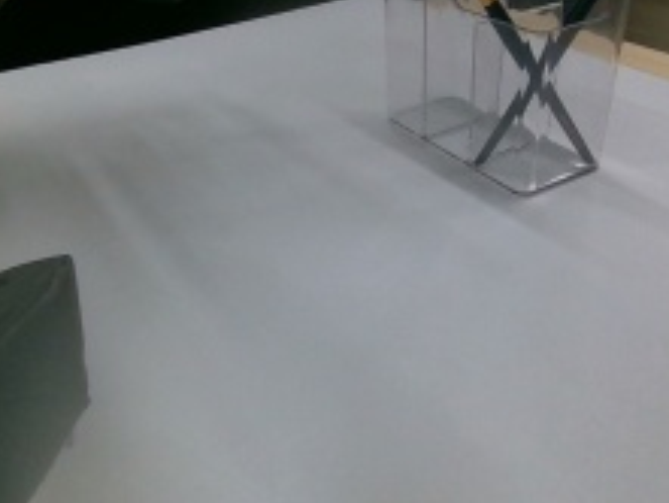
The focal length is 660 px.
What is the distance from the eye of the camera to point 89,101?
0.489 metres

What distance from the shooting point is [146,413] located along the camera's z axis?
0.238 meters

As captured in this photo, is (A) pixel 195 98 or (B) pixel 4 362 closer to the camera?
(B) pixel 4 362

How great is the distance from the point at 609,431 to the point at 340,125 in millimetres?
264

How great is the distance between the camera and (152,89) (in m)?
0.499

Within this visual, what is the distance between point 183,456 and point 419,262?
13.5 cm

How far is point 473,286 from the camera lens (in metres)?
0.285

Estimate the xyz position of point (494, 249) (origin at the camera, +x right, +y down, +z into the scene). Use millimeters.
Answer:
(74, -1, 304)

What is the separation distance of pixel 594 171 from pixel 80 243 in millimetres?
273

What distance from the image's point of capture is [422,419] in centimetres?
22.8

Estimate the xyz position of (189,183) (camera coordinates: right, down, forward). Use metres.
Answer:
(-0.083, -0.039, 0.375)

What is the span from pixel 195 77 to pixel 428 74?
22.1 cm

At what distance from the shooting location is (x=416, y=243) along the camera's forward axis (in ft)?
1.026

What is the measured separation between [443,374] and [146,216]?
0.612ft

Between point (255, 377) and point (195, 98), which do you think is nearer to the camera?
point (255, 377)

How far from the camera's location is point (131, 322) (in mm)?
280

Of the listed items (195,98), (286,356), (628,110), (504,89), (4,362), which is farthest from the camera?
(195,98)

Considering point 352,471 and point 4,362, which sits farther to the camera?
point 352,471

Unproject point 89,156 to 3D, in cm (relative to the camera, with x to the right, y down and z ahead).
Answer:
(-15.5, -6.0, 41.2)

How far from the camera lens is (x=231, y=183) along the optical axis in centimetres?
37.2

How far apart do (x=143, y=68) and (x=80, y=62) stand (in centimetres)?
7.0

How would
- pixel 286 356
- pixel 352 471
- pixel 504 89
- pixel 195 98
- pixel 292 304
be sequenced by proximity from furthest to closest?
pixel 195 98, pixel 504 89, pixel 292 304, pixel 286 356, pixel 352 471

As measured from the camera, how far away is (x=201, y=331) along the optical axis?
10.71 inches
